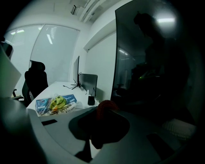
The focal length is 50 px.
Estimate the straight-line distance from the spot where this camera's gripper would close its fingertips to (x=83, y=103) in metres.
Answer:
0.329

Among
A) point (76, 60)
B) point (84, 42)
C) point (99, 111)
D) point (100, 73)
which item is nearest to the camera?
point (99, 111)

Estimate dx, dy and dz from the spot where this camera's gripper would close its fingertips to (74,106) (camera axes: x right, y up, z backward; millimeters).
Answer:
(-146, -81, -127)

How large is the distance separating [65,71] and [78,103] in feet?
3.807

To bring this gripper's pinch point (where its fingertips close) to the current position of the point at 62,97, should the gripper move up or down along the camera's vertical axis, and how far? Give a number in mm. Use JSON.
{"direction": "down", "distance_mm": 23}

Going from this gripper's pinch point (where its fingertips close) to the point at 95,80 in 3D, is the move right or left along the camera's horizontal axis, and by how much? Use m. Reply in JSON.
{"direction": "left", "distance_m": 0.054}

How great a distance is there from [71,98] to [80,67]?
4.021 ft

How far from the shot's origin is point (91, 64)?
1019mm

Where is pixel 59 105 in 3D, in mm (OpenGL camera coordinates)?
(-181, -98, -159)

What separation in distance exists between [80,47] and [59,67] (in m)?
0.808

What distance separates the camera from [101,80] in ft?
2.422

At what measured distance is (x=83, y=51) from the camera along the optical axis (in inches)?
48.21

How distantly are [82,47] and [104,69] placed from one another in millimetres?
1134

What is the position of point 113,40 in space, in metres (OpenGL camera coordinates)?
(0.174, 0.596, -0.550)

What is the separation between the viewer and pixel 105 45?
682 millimetres

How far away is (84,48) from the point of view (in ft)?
3.890

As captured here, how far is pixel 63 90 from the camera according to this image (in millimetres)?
568

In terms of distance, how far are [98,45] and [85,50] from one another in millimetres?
593

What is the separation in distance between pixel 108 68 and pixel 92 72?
0.435 meters

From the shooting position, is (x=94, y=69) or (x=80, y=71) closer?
(x=94, y=69)

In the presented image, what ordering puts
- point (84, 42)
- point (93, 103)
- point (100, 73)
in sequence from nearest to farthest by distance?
point (93, 103) → point (100, 73) → point (84, 42)

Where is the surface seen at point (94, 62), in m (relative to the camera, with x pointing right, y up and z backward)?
(-0.145, 0.412, -0.924)

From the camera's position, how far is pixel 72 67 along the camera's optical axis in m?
1.159

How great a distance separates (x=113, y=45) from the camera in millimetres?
557

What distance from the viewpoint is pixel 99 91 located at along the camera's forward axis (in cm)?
76.0

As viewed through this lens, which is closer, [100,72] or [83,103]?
[83,103]

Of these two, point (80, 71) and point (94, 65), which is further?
point (80, 71)
